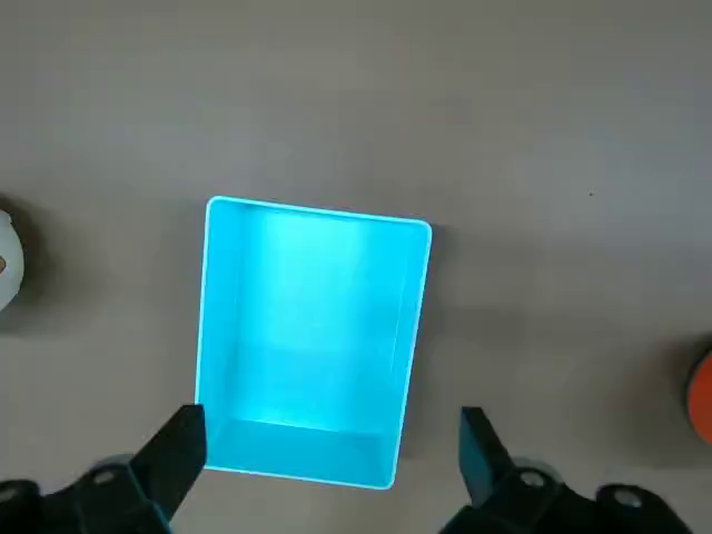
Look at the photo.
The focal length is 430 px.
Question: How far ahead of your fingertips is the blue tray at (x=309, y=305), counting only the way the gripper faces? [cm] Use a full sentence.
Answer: The axial distance from the jaws to the blue tray at (x=309, y=305) is 41.4 cm.

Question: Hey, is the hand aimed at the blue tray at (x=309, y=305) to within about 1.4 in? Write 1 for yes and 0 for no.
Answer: 0

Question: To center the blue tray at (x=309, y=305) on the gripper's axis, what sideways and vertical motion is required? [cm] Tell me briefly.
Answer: Move the gripper 6.2 cm left and 4.5 cm down.

